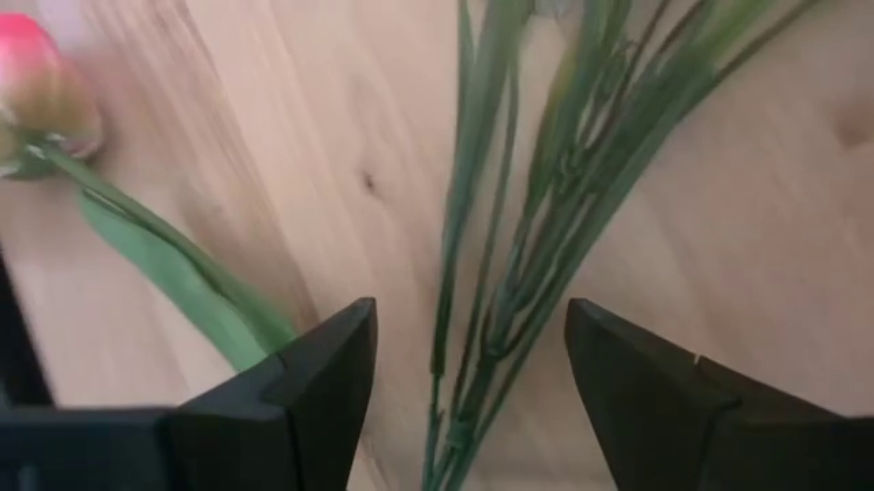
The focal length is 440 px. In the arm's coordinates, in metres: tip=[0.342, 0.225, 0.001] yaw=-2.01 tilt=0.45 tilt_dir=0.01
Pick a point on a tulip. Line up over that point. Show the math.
Tulip: pixel (49, 111)
Going straight down, the gripper lands at: (480, 314)
Offset right in the picture: about -0.117 m
Offset up in the picture: about 0.053 m
Picture right, in the arm's axes = (cos(yaw), sin(yaw)) = (cos(-2.01), sin(-2.01)) = (-0.425, -0.905)
Picture up, in the arm's axes = (-sin(yaw), cos(yaw)) = (0.905, -0.425)
Move = offset right * picture right + offset up * picture up = -0.117 * (-0.425, -0.905) + 0.053 * (0.905, -0.425) = (0.098, 0.083) m
New position = tip + move = (0.342, 0.225) + (0.098, 0.083) = (0.440, 0.308) m
Length of the move = sqrt(0.098^2 + 0.083^2) = 0.128 m
Lined up before the move (within 0.02 m)? 0.128 >= 0.02, so no
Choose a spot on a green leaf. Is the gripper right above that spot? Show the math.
Green leaf: pixel (165, 265)
Going straight down, the gripper lands at: (480, 314)
Offset right in the picture: about -0.083 m
Offset up in the picture: about 0.012 m
Picture right, in the arm's axes = (cos(yaw), sin(yaw)) = (cos(-2.01), sin(-2.01)) = (-0.425, -0.905)
Picture up, in the arm's axes = (-sin(yaw), cos(yaw)) = (0.905, -0.425)
Move = offset right * picture right + offset up * picture up = -0.083 * (-0.425, -0.905) + 0.012 * (0.905, -0.425) = (0.046, 0.070) m
New position = tip + move = (0.342, 0.225) + (0.046, 0.070) = (0.388, 0.295) m
Length of the move = sqrt(0.046^2 + 0.070^2) = 0.084 m
Lined up (within 0.02 m)? 0.084 >= 0.02, so no
